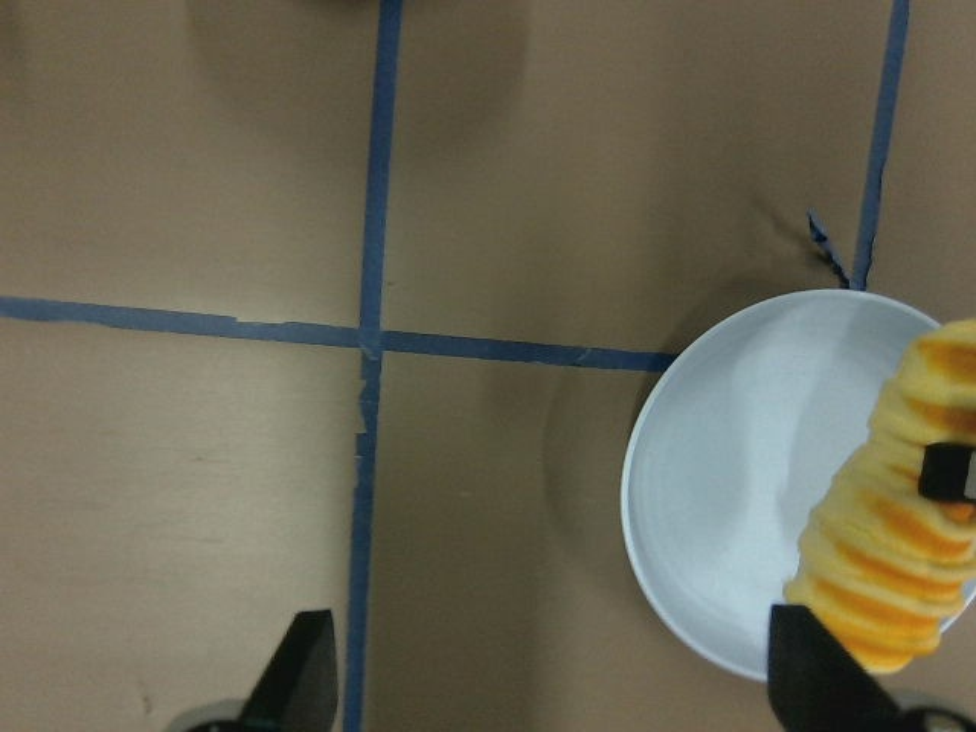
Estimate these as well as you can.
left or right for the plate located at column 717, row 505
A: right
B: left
A: right
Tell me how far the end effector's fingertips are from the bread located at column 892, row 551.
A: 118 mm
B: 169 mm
B: 169 mm
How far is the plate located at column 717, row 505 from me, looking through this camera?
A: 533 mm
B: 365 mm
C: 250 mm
B: 365 mm
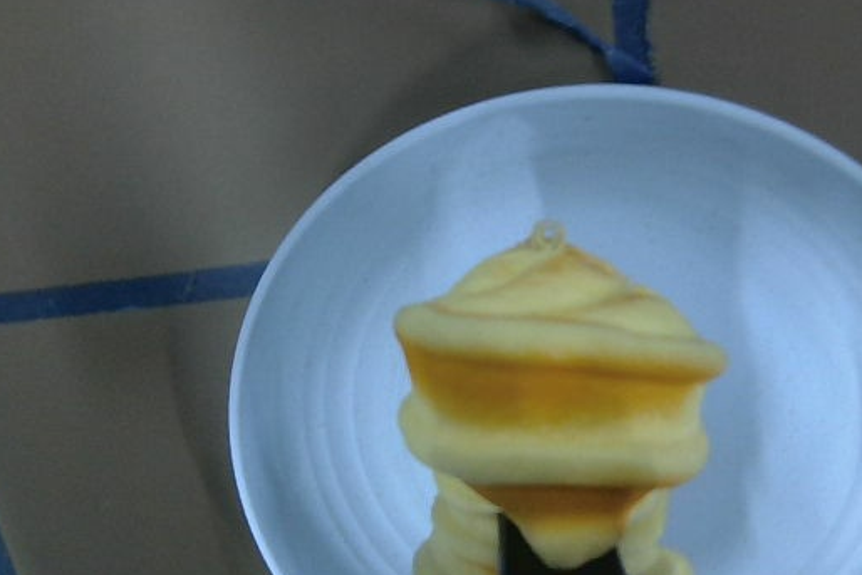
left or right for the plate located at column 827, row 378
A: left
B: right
B: right
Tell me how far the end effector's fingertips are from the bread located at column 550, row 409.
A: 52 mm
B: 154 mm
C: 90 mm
A: 52 mm
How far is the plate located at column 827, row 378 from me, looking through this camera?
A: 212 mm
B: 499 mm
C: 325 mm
A: 212 mm
